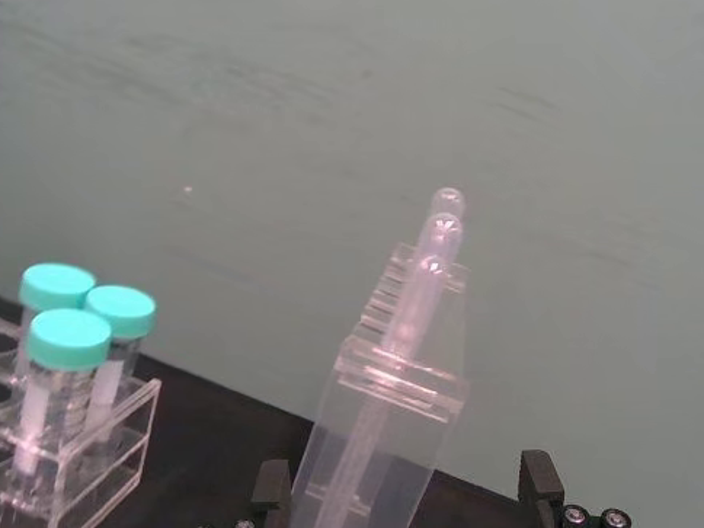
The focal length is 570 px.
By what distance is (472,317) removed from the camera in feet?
2.256

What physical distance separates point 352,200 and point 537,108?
23.1cm

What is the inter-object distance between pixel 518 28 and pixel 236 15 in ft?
1.036

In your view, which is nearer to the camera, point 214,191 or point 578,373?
point 578,373

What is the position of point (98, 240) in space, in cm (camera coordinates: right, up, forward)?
(-34.4, 3.1, 79.4)

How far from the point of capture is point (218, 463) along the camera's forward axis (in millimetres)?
392

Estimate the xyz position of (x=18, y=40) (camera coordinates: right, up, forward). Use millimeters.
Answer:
(-418, 281, 741)

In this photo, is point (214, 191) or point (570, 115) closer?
point (570, 115)

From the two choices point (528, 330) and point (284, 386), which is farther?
point (284, 386)

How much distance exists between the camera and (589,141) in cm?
59.8

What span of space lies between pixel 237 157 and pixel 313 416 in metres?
0.361

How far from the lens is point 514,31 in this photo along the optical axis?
59.1 centimetres

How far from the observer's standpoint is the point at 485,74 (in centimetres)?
60.8

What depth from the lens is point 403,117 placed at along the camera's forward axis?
64.3 centimetres

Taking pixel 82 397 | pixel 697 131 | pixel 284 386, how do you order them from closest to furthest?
pixel 82 397, pixel 697 131, pixel 284 386

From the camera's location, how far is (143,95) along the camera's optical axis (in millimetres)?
720

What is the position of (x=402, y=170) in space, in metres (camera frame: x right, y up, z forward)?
(0.058, 0.107, 0.660)

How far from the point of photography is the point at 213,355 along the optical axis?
0.804 metres

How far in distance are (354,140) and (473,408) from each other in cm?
36.5

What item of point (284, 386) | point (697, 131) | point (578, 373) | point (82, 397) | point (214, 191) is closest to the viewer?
point (82, 397)

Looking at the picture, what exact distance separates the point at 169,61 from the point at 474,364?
1.712 ft

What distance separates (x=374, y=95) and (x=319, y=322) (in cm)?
29.2

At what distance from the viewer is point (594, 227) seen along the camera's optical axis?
61.9 centimetres
